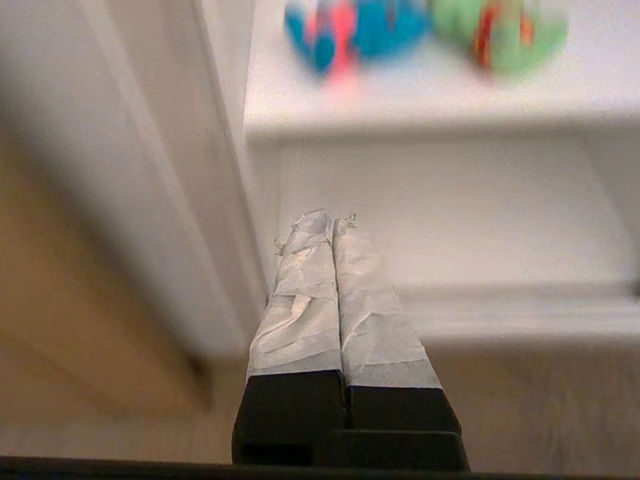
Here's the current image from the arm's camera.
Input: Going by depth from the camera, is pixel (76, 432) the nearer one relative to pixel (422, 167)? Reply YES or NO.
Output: YES
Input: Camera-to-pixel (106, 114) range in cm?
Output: 38.2 centimeters
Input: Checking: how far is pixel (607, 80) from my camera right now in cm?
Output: 56.7 centimeters
